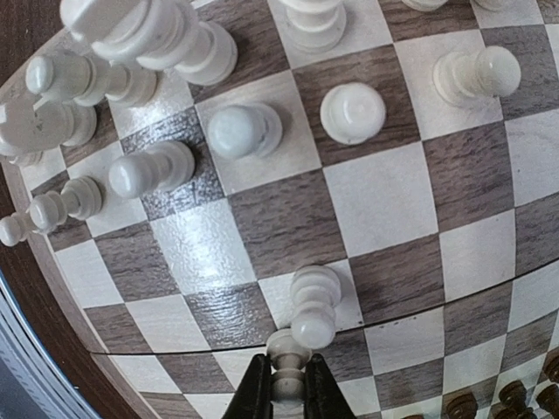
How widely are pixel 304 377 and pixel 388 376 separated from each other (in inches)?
1.91

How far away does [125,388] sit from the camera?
0.128 metres

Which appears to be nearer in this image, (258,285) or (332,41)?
(332,41)

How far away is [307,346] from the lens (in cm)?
6.9

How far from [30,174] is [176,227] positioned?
7.9 centimetres

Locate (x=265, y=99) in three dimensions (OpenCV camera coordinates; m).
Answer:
(-0.005, -0.030, 0.081)

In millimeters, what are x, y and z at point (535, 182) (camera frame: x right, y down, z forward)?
(87, -8, 76)

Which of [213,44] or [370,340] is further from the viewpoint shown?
[370,340]

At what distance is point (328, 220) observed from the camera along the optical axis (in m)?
0.088

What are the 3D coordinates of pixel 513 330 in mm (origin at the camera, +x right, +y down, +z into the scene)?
(98, 53, 93)

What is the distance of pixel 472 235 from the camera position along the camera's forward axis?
84 millimetres

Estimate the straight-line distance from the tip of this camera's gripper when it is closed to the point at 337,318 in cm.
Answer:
2.4

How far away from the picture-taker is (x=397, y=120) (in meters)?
0.078

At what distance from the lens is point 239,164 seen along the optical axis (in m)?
0.086

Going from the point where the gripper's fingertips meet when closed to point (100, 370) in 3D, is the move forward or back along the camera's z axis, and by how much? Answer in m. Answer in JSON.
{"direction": "forward", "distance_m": 0.075}

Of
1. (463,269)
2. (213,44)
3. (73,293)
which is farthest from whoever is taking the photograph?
(73,293)

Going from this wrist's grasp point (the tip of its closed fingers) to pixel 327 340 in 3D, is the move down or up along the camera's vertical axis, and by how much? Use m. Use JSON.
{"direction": "up", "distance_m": 0.022}

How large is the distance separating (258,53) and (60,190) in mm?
93

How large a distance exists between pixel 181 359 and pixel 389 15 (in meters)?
0.150

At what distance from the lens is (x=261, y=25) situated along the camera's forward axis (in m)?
0.074

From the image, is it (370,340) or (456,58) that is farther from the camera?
(370,340)

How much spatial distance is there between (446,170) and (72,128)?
0.389 feet

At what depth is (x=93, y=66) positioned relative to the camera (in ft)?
0.181

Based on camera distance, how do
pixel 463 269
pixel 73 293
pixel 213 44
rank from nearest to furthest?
pixel 213 44
pixel 463 269
pixel 73 293

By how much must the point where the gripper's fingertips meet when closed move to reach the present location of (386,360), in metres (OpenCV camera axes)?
(0.039, 0.006, 0.010)

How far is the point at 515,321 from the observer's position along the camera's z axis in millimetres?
92

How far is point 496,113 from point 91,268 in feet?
0.527
